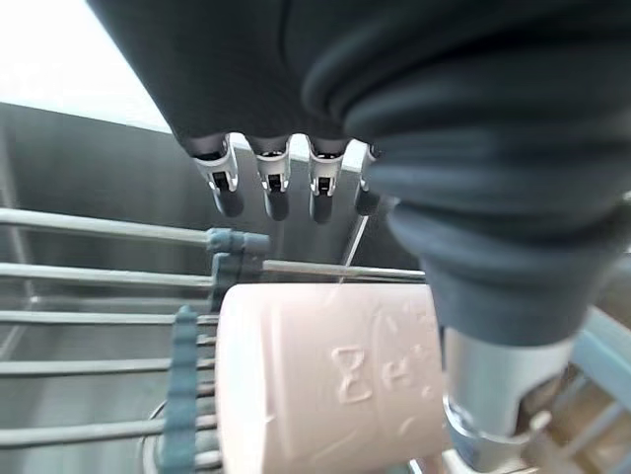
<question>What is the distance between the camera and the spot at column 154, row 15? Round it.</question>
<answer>0.06 meters</answer>
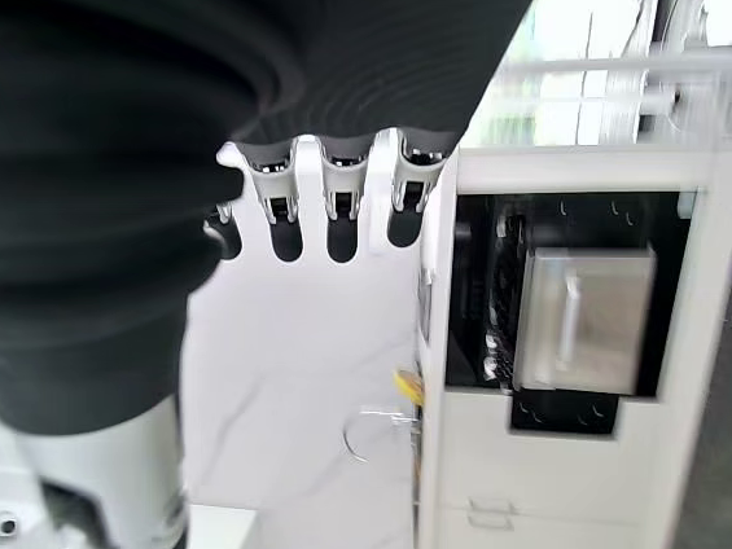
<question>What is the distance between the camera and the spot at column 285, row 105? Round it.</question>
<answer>0.07 meters</answer>
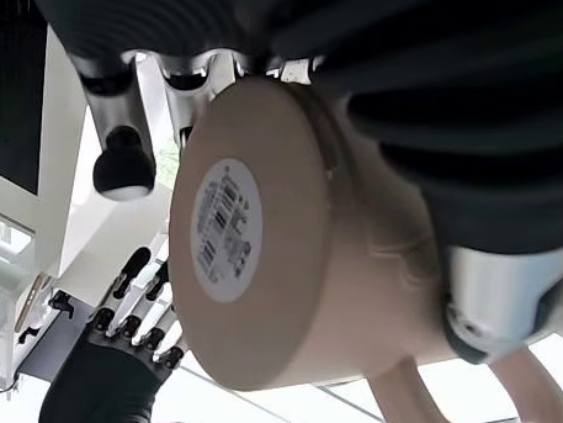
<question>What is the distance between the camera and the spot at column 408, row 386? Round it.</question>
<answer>0.09 meters</answer>
